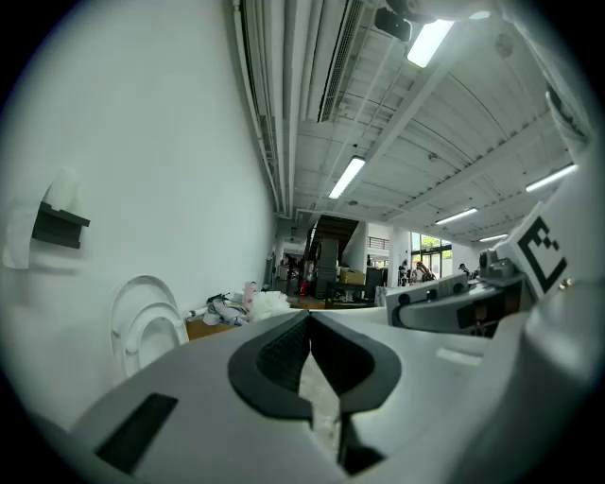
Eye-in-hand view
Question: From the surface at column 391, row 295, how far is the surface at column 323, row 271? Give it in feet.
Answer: 12.4 ft

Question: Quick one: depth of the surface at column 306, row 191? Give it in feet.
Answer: 10.8 ft

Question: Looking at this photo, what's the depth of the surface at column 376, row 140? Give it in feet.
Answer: 5.3 ft

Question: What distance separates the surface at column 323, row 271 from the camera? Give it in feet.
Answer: 12.4 ft

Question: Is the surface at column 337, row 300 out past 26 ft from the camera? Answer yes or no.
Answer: no

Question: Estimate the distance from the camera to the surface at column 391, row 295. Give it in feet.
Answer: 0.4 ft

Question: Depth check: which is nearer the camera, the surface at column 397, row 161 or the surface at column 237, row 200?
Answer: the surface at column 237, row 200

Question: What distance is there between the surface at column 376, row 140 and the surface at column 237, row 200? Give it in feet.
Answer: 6.6 ft

